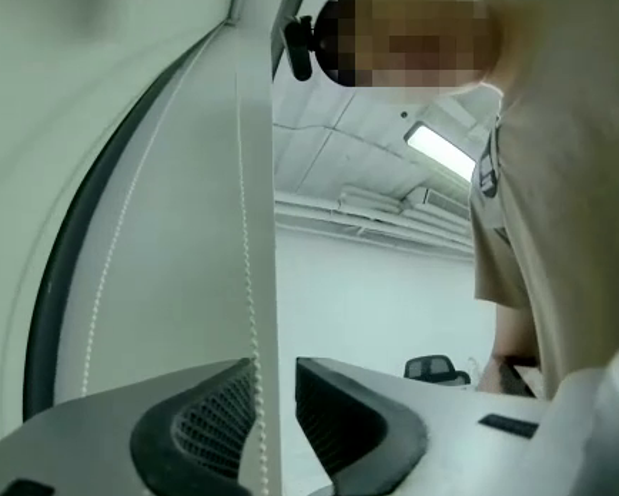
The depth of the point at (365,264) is 2.60 metres.
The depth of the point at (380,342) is 2.23 metres.
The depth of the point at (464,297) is 3.38 metres.
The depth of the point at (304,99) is 1.44 metres.
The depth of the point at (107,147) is 0.20 metres.
